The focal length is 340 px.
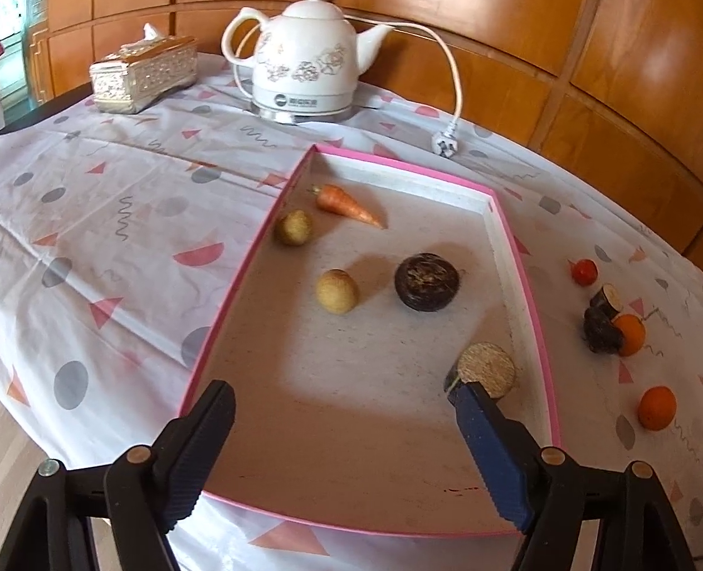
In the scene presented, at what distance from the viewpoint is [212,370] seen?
15.9 centimetres

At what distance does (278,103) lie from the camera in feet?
1.30

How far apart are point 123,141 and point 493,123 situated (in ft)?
1.75

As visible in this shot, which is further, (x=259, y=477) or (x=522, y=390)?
(x=522, y=390)

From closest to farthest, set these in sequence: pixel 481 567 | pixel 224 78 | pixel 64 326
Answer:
pixel 481 567, pixel 64 326, pixel 224 78

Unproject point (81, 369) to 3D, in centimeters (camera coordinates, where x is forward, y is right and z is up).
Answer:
(15.2, -16.0, -4.9)

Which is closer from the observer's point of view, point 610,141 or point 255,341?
point 255,341

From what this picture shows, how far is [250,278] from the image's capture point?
0.20 m

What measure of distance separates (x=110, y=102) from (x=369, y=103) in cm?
42.3

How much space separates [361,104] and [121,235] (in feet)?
1.34

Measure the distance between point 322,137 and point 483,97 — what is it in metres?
0.27

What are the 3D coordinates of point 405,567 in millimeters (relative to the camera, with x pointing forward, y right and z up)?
(120, 27, -134)

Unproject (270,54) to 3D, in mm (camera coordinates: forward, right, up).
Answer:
(351, -100, 291)

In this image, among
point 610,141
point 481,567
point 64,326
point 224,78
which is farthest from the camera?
point 224,78

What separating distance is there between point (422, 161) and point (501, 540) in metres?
0.36

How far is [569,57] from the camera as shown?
342 mm

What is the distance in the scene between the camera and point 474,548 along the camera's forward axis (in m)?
0.13

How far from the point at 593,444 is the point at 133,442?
0.950 feet

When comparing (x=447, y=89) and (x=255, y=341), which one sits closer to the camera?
(x=255, y=341)

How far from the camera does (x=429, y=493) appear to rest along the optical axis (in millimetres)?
146

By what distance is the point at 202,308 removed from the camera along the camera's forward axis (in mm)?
198

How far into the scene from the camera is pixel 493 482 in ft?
0.25

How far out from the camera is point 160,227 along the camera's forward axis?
24.2 cm
